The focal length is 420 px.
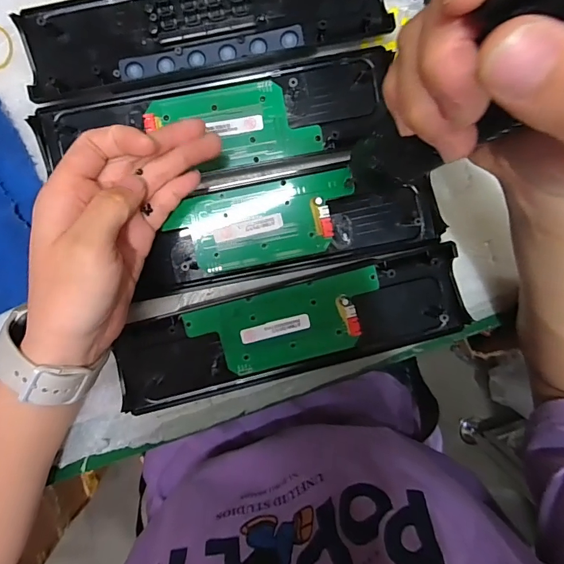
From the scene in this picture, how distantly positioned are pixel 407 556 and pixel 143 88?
0.320 meters

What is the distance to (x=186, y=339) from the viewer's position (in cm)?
29.6

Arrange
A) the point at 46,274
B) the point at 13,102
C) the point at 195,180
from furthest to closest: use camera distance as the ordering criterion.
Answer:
1. the point at 13,102
2. the point at 195,180
3. the point at 46,274

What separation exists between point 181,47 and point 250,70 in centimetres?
5.1

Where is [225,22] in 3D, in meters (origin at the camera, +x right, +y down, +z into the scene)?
(-0.040, -0.182, 0.272)

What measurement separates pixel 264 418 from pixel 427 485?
0.165m

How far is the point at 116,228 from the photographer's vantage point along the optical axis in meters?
0.204

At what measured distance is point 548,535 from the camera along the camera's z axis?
26.0cm

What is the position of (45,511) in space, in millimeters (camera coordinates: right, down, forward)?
(-401, 381, 714)

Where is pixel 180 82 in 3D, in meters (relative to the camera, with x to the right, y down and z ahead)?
(-0.072, -0.141, 0.276)

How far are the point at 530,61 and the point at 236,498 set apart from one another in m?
0.296

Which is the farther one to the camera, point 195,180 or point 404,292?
point 404,292

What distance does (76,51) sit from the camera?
26.7 cm

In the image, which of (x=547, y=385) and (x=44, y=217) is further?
(x=547, y=385)

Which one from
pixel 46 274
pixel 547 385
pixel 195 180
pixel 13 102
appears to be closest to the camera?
pixel 46 274

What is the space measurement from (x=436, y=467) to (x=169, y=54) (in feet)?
1.086

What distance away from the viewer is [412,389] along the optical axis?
0.458 m

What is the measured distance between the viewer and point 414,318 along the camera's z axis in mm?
310

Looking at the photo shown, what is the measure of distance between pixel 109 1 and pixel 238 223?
0.179m

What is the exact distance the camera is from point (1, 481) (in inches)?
9.49

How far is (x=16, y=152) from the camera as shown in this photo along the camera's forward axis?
0.277 meters

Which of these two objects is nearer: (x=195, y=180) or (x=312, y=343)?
(x=195, y=180)

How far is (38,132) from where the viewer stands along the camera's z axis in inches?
10.62
